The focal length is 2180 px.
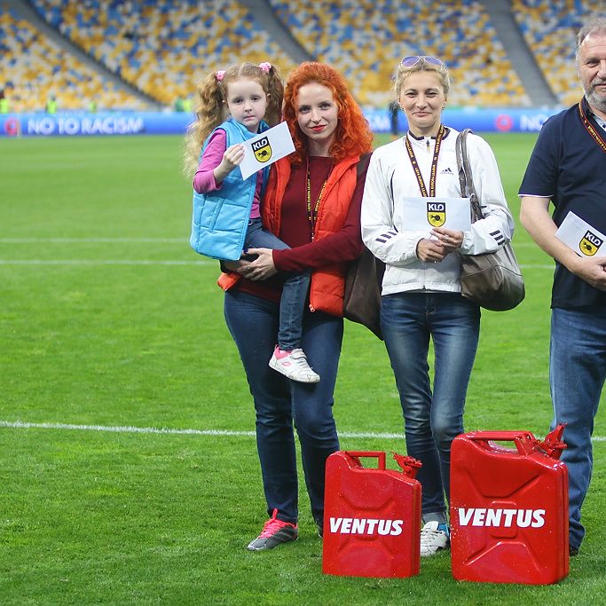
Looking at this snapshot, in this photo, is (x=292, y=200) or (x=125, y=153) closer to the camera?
(x=292, y=200)

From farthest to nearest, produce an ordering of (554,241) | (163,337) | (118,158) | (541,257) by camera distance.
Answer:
(118,158) → (541,257) → (163,337) → (554,241)

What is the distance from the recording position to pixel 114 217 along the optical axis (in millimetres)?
30844

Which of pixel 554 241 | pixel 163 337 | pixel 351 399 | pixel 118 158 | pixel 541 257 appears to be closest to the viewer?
pixel 554 241

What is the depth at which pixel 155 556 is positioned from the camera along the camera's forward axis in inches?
319

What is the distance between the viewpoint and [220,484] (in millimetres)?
9962

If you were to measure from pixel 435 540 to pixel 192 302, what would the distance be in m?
11.6

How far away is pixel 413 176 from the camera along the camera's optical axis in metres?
7.74

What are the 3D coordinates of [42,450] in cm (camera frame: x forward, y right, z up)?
(1102, -132, -75)

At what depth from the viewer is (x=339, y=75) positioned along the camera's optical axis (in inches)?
320

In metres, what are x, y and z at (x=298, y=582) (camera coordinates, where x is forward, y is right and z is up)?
(7.53, -0.02, -0.97)

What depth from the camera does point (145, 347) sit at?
16.0 metres

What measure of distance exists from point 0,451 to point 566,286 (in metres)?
4.12

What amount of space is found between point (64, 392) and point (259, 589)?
6.17 meters

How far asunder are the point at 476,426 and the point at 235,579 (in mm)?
4267

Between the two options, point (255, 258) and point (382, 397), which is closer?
point (255, 258)

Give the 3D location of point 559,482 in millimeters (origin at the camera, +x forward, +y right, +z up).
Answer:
(7086, 835, -584)

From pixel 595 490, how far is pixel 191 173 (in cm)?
247

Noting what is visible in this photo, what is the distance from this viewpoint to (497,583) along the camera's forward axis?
729 centimetres

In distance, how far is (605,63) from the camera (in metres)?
7.32

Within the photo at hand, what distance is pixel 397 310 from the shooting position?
25.8 feet

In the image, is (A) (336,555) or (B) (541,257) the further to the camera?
(B) (541,257)

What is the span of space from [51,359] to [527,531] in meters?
8.43
